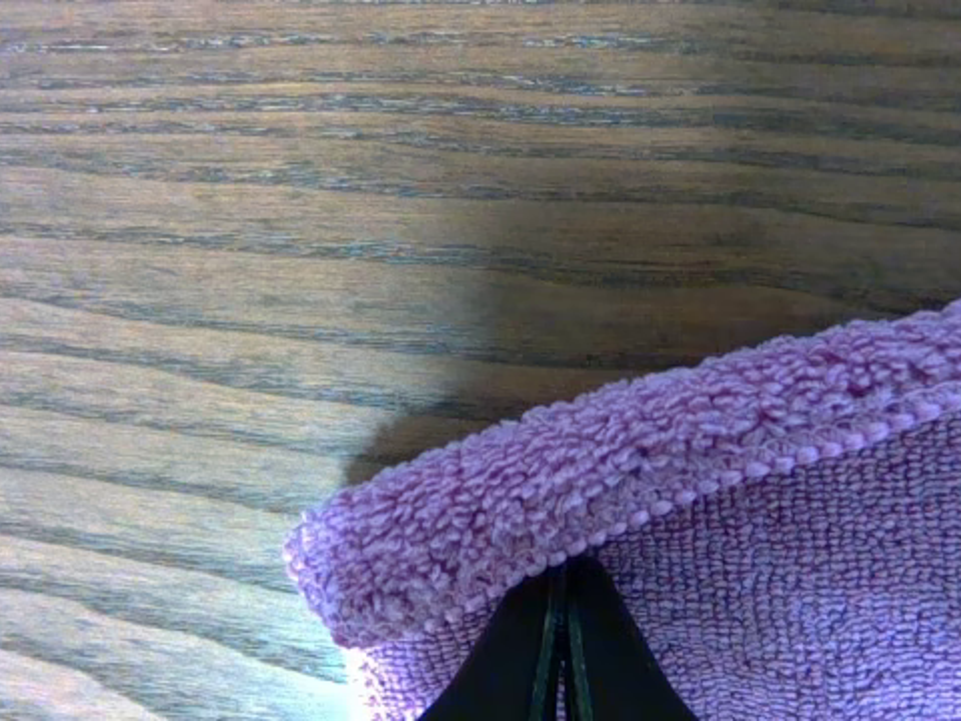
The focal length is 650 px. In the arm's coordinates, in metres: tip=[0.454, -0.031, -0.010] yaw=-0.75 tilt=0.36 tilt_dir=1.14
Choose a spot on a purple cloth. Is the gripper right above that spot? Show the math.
Purple cloth: at (877, 501)
Going straight down, the gripper lands at: (555, 583)
Gap right in the image ≈ 0.043 m
Gap up in the image ≈ 0.017 m
Image right, in the arm's axes = (cos(yaw), sin(yaw)) = (cos(-0.75), sin(-0.75)) = (0.732, -0.682)
Image up, in the arm's axes = (-sin(yaw), cos(yaw)) = (0.682, 0.732)
Move = gap right × image right + gap up × image up = 0.043 × (0.732, -0.682) + 0.017 × (0.682, 0.732) = (0.043, -0.017) m
Target = tip + move = (0.454, -0.031) + (0.043, -0.017) = (0.497, -0.048) m
Length of the move = √(0.043² + (-0.017)²) = 0.046 m
Lined up (within 0.02 m)? 0.046 ≥ 0.02, so no
